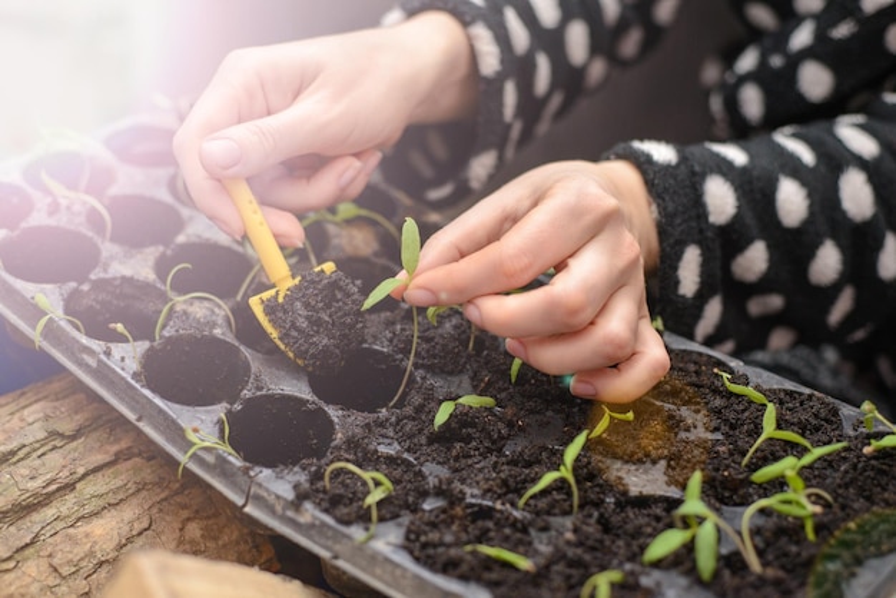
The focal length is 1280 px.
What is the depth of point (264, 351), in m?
0.534
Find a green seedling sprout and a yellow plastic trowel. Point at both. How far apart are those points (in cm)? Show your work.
Green seedling sprout: pixel (397, 282), depth ~ 48.3 cm
Yellow plastic trowel: pixel (266, 258), depth ~ 52.2 cm
Difference across the image ~ 5.6 cm
Depth difference = 52.2 - 48.3 = 3.9 cm
Straight-line distance = sqrt(difference across the image**2 + depth difference**2) = sqrt(5.6**2 + 3.9**2) = 6.8 cm
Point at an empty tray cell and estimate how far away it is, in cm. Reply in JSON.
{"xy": [196, 369], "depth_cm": 52.9}
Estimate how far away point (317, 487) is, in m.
0.461
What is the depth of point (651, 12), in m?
0.701
